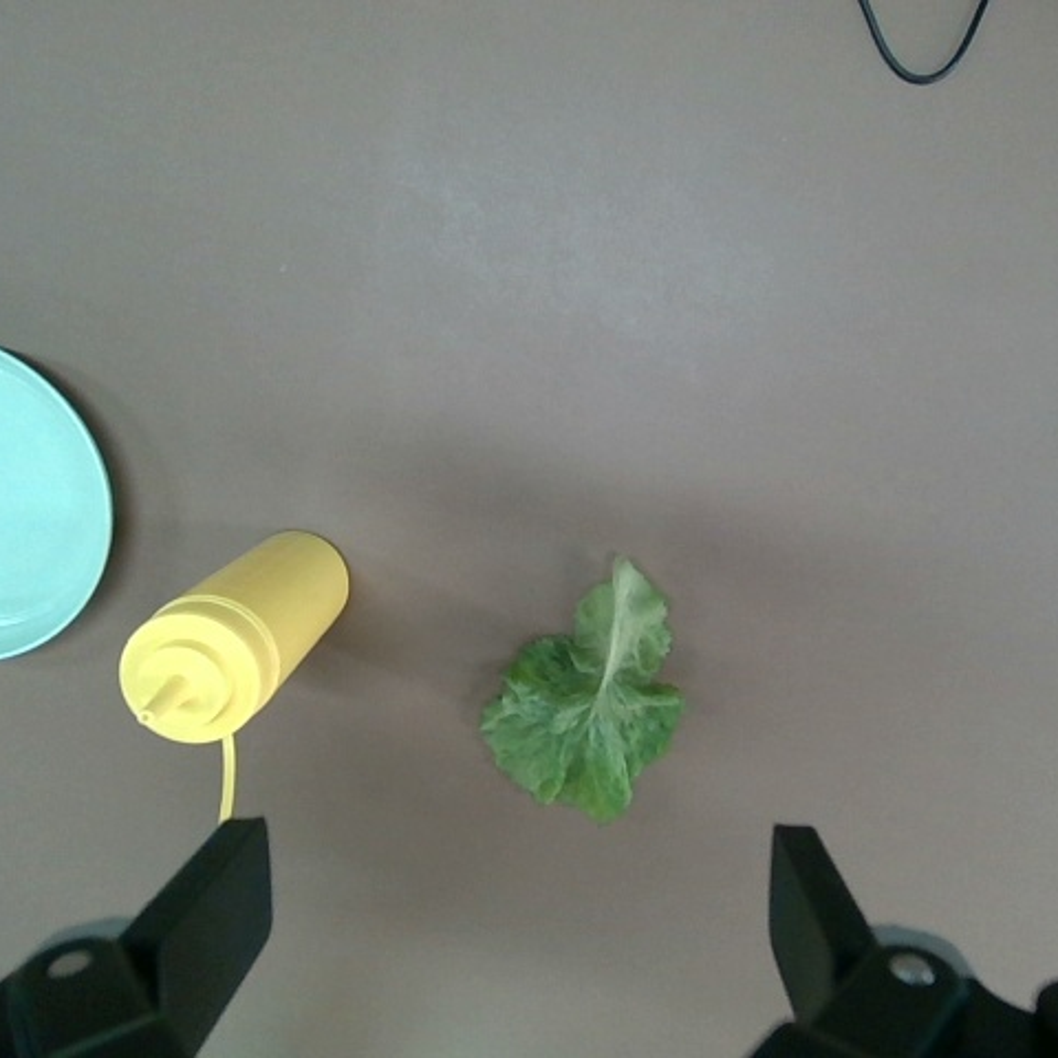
What gripper opening do I need for the green lettuce leaf? Spell it out.
Answer: Eleven centimetres
I'm curious how long the green lettuce leaf is. Spell it out.
Answer: Sixteen centimetres
Find which of the green lettuce leaf and the yellow squeeze bottle lies farther from the camera.
Answer: The green lettuce leaf
